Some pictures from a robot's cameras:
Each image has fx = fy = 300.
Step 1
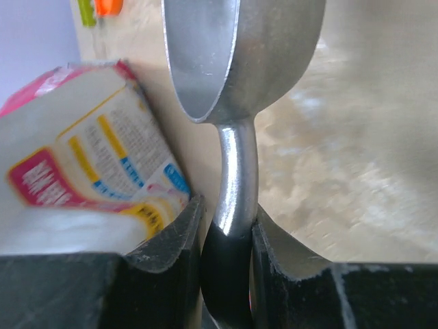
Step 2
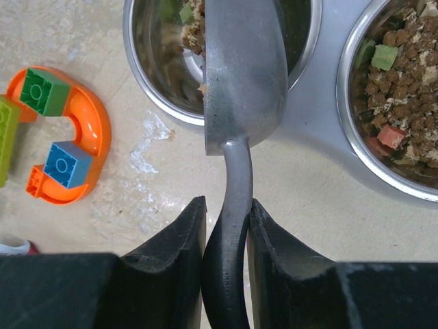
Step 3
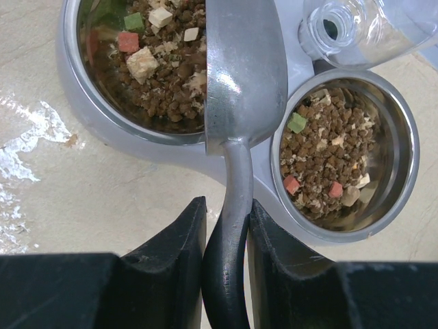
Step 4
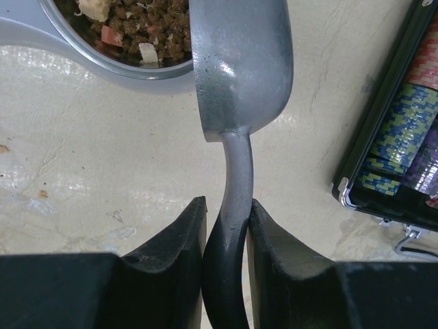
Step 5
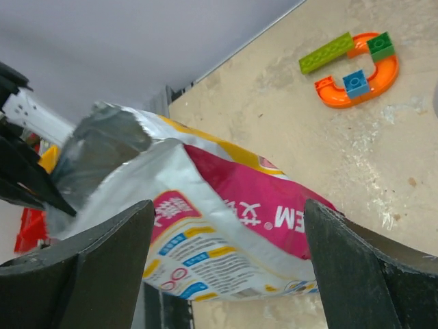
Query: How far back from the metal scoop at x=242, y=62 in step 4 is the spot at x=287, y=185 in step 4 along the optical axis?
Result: Looks like 19.3 centimetres.
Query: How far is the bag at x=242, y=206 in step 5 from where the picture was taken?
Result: 24.5 centimetres, roughly.
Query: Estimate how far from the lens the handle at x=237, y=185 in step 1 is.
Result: The camera is 10.3 centimetres from the handle at x=237, y=185 in step 1.
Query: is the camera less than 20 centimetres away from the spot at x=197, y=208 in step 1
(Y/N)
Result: Y
